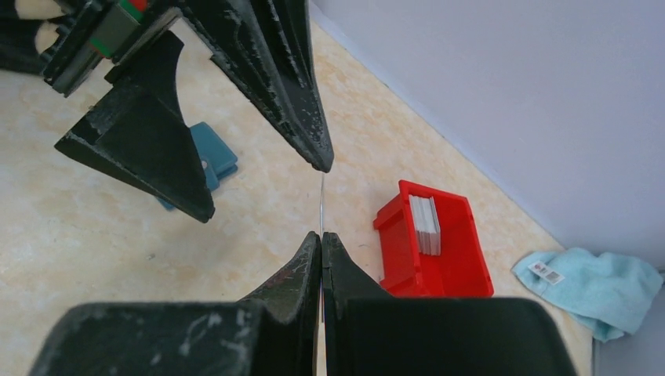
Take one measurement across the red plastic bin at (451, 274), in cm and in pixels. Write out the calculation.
Actual size: about 13.2 cm
Opposite edges: (380, 238), (477, 238)
Size in the image = 477 - 380 = 97 px
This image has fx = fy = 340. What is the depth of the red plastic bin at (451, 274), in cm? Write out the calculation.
Distance from the camera = focal length * actual size / size in the image = 340 * 13.2 / 97 = 46.3 cm
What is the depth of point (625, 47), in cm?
48.3
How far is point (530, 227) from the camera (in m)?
0.668
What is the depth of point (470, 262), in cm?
45.8
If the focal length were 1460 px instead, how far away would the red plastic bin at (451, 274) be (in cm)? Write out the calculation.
Distance from the camera = focal length * actual size / size in the image = 1460 * 13.2 / 97 = 198.7 cm
